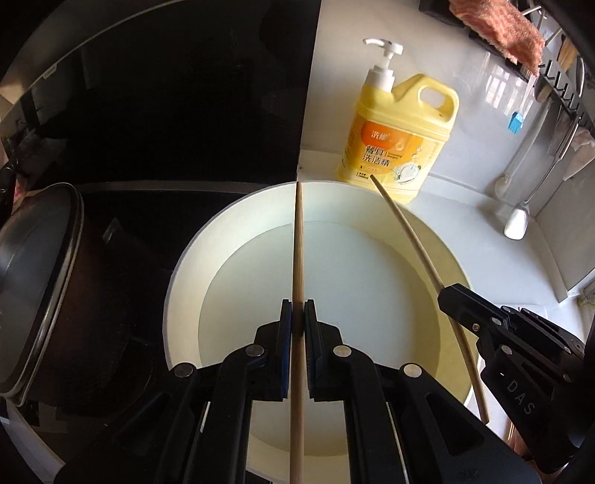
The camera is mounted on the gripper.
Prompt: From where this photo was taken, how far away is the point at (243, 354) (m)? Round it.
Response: approx. 0.07 metres

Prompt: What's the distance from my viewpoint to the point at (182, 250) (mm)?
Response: approx. 266 millimetres

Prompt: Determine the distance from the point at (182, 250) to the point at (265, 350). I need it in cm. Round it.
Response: approx. 24 centimetres

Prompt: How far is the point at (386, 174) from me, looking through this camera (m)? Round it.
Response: approx. 0.29 metres

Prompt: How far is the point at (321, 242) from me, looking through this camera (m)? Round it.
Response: approx. 0.26 metres

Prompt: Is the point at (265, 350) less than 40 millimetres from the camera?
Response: no

